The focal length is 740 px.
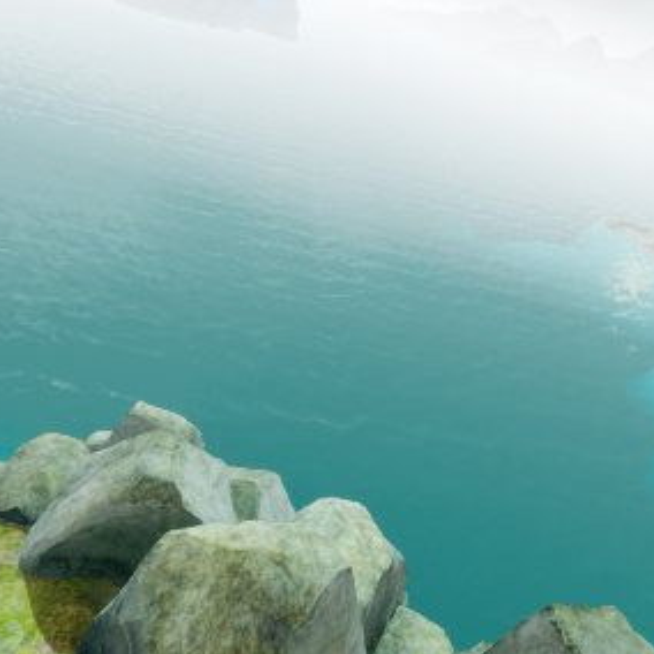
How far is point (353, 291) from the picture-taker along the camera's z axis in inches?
2756

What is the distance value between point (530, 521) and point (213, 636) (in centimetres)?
4737

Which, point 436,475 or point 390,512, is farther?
point 436,475

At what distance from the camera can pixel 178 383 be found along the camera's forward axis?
155ft

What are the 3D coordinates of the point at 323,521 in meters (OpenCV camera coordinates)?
(0.10, 4.64, 18.76)

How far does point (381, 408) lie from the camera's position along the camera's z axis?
5862 centimetres

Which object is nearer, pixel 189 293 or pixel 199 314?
pixel 199 314

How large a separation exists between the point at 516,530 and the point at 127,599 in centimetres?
4663

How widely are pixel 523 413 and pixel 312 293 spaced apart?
21738mm

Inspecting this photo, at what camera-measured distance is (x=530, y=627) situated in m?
15.7

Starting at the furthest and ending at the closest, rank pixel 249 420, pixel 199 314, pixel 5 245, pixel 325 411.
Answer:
pixel 5 245 > pixel 199 314 > pixel 325 411 > pixel 249 420

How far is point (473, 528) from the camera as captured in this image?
5625 centimetres

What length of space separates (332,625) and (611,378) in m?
51.8

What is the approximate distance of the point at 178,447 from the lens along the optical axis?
1963 cm

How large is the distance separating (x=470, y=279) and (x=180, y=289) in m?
27.5

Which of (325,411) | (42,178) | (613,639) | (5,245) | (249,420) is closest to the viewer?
(613,639)

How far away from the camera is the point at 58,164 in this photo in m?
84.7

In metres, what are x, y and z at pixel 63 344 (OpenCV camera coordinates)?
(-15.18, 0.77, 48.94)

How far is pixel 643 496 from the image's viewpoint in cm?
4484

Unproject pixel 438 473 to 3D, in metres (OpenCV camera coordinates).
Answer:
(9.14, 11.39, 58.66)

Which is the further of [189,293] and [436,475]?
[189,293]

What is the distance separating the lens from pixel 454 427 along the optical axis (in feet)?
201

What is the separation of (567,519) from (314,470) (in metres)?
21.3
